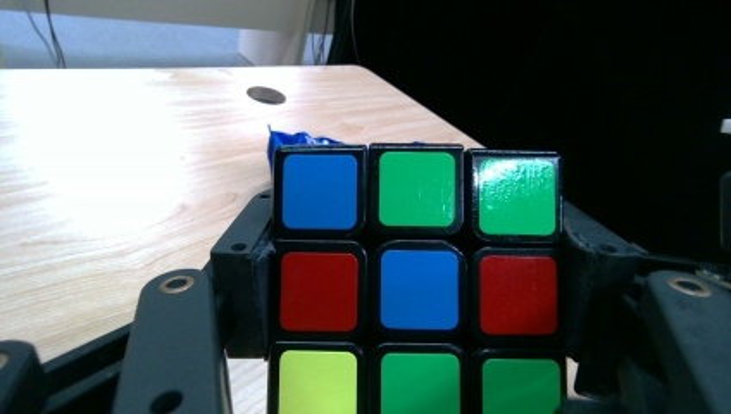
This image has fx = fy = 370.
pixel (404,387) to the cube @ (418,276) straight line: 2 cm
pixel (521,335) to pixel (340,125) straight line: 42 cm
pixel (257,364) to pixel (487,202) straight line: 18 cm
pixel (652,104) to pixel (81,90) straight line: 101 cm
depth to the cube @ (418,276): 8 cm
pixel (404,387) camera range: 8 cm
